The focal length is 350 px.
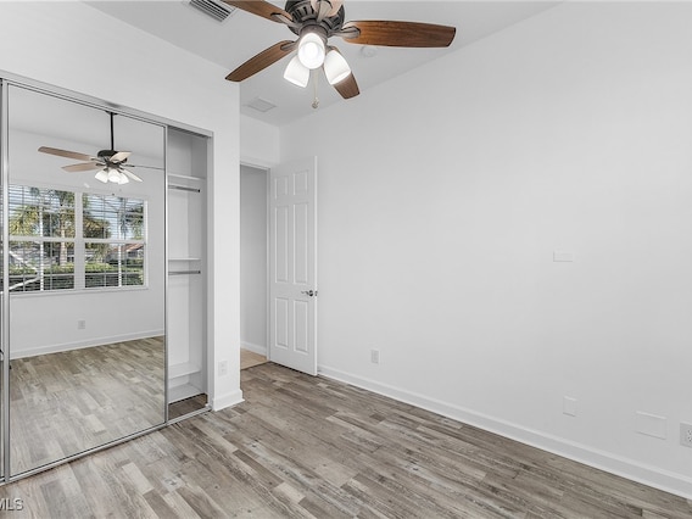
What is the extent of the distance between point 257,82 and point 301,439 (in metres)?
3.16

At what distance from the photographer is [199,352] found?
3.10 m

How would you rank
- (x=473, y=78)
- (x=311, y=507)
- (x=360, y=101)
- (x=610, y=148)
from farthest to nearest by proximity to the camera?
(x=360, y=101) > (x=473, y=78) > (x=610, y=148) > (x=311, y=507)

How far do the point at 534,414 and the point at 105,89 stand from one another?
12.5 feet

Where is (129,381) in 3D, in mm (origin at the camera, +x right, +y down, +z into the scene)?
(-1644, 929, 2569)

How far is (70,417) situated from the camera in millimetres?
2260

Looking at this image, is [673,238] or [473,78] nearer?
[673,238]

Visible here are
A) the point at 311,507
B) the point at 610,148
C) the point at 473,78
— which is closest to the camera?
the point at 311,507

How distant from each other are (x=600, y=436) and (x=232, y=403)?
2.78 m

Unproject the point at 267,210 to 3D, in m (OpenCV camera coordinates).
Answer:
(-1.00, -0.62, 4.36)

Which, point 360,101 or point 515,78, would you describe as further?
point 360,101

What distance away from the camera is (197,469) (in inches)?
85.7

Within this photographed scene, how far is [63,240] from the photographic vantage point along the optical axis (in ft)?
7.17

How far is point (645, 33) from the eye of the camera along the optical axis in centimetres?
219

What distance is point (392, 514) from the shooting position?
1879 mm

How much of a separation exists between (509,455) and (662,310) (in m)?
1.32

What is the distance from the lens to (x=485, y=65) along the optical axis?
9.16ft

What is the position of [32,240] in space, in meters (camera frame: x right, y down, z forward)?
(-1.93, -0.12, 2.05)

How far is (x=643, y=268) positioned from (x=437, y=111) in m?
1.88

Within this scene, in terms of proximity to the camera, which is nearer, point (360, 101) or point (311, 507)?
point (311, 507)

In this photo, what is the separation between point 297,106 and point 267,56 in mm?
2141

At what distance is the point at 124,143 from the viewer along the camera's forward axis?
2.47 m

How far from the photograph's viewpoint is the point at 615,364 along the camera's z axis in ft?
7.57
